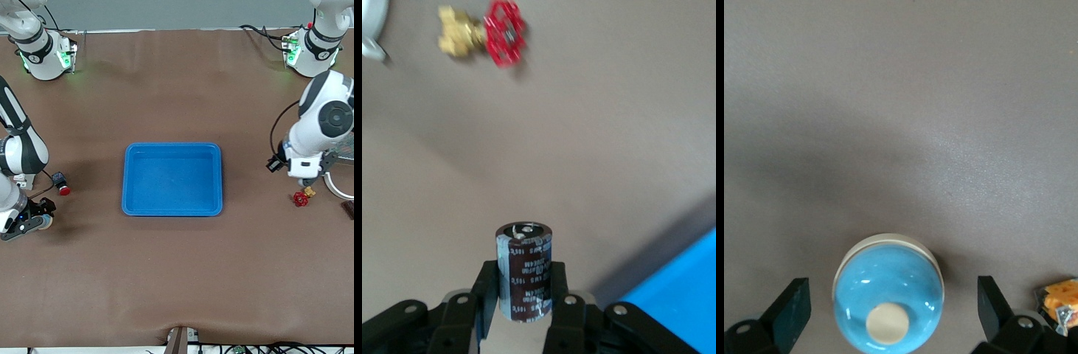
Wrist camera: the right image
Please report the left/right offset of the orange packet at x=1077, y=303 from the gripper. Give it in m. Right: 0.098 m.
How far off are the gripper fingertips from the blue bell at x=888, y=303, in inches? About 1.2 in.
